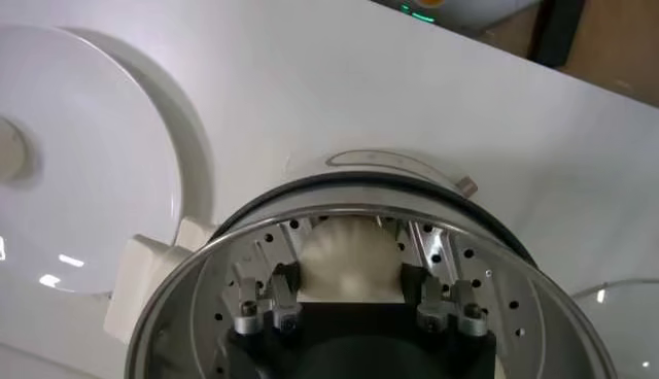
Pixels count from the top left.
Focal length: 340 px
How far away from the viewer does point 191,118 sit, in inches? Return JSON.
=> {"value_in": 15.1}
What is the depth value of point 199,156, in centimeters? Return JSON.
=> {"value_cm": 39.4}
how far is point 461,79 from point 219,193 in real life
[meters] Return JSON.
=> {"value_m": 0.299}
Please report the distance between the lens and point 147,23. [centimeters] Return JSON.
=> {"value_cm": 35.7}
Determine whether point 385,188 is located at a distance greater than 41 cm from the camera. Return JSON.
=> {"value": false}
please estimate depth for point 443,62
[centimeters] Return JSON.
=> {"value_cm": 34.4}
